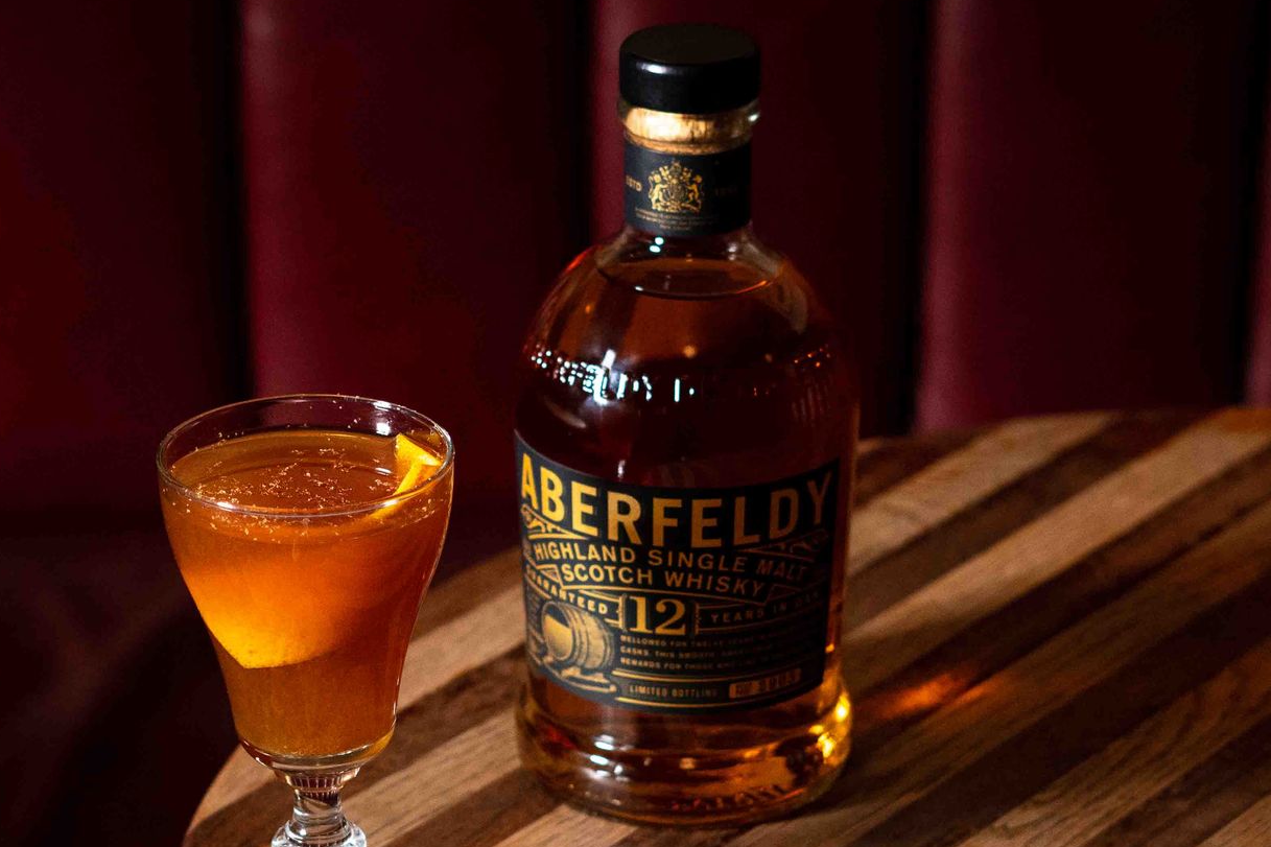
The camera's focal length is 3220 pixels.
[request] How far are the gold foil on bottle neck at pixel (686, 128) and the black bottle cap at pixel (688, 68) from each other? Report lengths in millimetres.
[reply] 19 mm
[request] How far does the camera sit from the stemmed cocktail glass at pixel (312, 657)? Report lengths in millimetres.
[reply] 927 mm
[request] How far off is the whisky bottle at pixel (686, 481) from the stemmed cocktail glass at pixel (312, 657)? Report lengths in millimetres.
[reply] 132 mm
